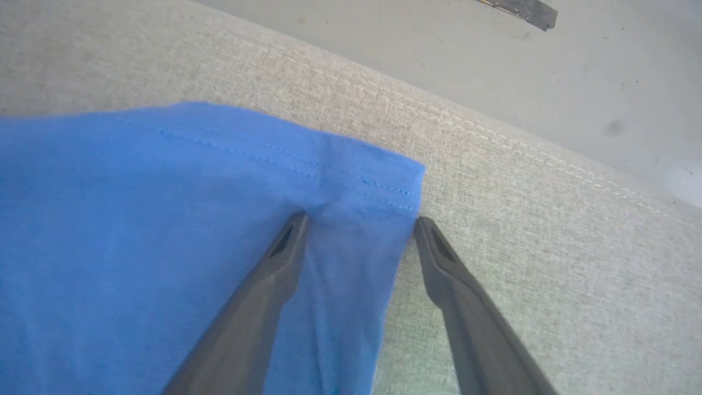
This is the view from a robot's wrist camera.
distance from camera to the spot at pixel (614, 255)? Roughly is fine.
134 millimetres
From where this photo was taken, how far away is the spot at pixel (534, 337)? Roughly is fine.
118 millimetres
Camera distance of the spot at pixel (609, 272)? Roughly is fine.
131 millimetres
